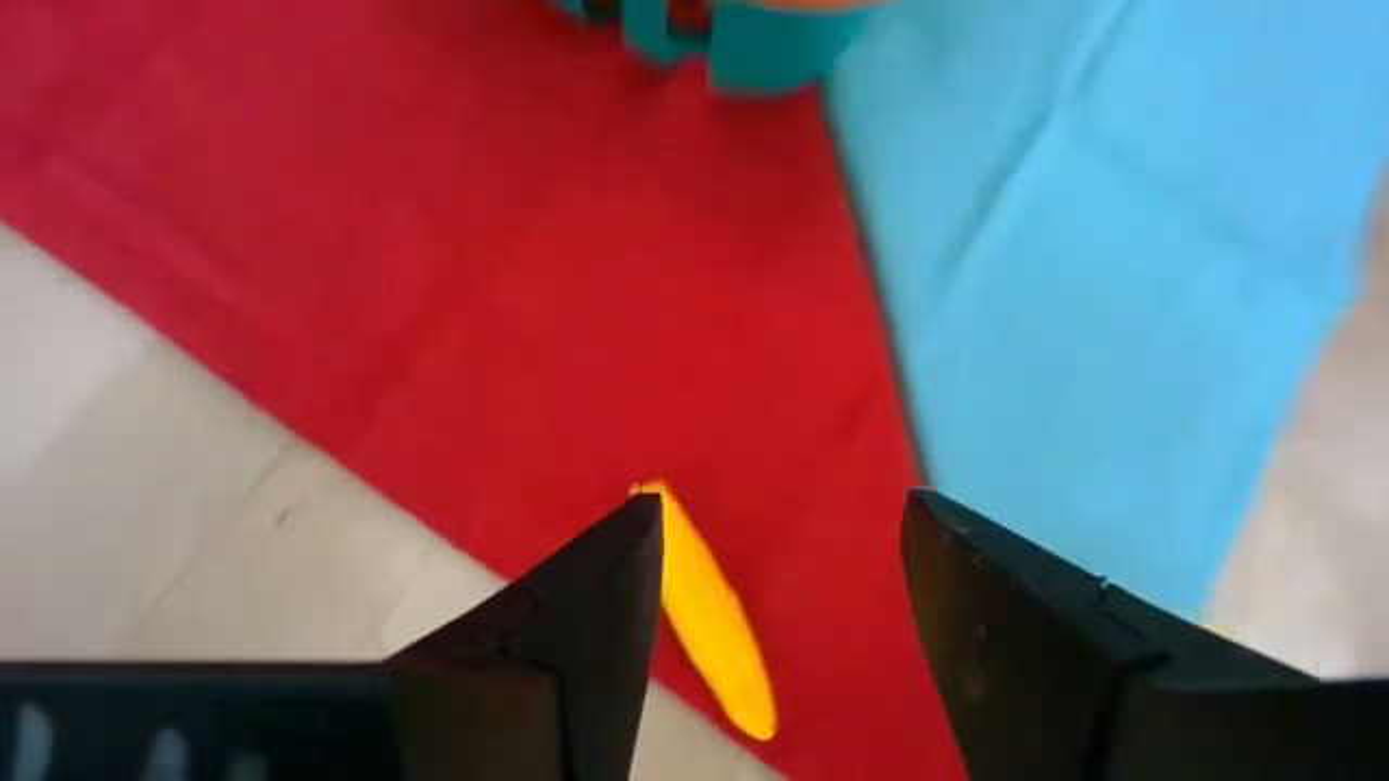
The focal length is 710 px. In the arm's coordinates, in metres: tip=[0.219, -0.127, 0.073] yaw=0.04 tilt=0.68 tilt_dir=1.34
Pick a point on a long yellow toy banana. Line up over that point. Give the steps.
Long yellow toy banana: pixel (702, 604)
Spot straight below the gripper: (681, 559)
Error right in the image: about 0.005 m
Error up in the image: about -0.011 m
Image right, in the arm's axes = (cos(yaw), sin(yaw)) = (cos(0.04), sin(0.04)) = (0.999, 0.040)
Image up, in the arm's axes = (-sin(yaw), cos(yaw)) = (-0.040, 0.999)
Move = error right * image right + error up * image up = 0.005 * (0.999, 0.040) + (-0.011) * (-0.040, 0.999) = (0.005, -0.011) m
Target = tip + move = (0.219, -0.127) + (0.005, -0.011) = (0.224, -0.138) m
Length of the move = sqrt(0.005^2 + (-0.011)^2) = 0.012 m
Lined up already (within 0.02 m)? 0.012 < 0.02, so yes
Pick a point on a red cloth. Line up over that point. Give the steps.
Red cloth: pixel (493, 248)
Spot straight below the gripper: (681, 559)
Error right in the image: about -0.055 m
Error up in the image: about 0.086 m
Image right, in the arm's axes = (cos(yaw), sin(yaw)) = (cos(0.04), sin(0.04)) = (0.999, 0.040)
Image up, in the arm's axes = (-sin(yaw), cos(yaw)) = (-0.040, 0.999)
Move = error right * image right + error up * image up = -0.055 * (0.999, 0.040) + 0.086 * (-0.040, 0.999) = (-0.058, 0.084) m
Target = tip + move = (0.219, -0.127) + (-0.058, 0.084) = (0.161, -0.043) m
Length of the move = sqrt((-0.058)^2 + 0.084^2) = 0.102 m
Lined up already (within 0.02 m)? 0.102 >= 0.02, so no
